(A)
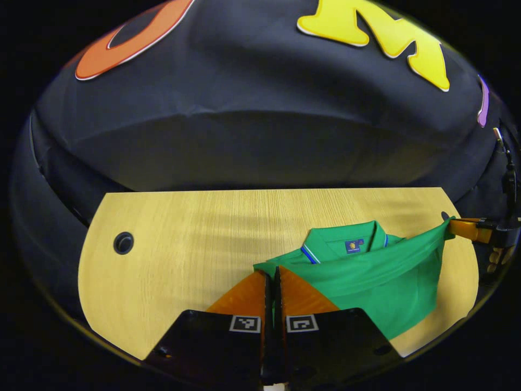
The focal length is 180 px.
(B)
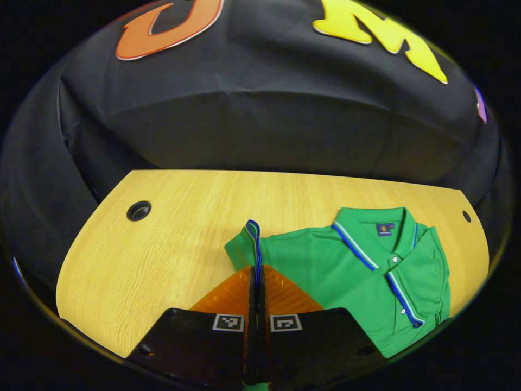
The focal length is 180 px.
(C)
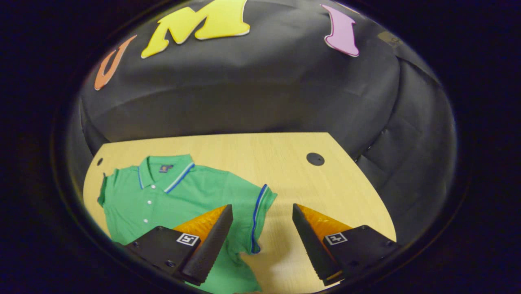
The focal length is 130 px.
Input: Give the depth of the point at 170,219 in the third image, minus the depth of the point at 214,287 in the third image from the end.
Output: -0.062 m
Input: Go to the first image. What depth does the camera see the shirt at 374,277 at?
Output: Around 0.201 m
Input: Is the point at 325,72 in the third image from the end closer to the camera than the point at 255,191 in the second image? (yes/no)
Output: Yes
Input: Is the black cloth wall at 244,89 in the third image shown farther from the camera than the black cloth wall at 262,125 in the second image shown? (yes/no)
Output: Yes
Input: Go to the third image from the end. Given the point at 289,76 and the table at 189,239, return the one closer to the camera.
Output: The point at 289,76
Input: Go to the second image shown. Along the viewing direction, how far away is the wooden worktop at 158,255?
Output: Around 0.191 m
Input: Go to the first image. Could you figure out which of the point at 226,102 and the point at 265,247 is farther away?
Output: The point at 265,247
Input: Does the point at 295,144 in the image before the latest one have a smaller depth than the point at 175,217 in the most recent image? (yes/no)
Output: No
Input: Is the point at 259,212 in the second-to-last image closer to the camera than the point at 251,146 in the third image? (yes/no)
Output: Yes
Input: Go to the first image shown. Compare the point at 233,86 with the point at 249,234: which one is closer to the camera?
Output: The point at 233,86
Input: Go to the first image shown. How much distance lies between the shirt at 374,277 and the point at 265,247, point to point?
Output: Around 0.191 m
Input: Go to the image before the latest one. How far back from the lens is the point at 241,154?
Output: Around 0.321 m
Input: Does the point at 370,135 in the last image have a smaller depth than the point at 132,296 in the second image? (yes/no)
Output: No
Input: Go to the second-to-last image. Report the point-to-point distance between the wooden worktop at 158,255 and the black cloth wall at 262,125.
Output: Around 0.281 m
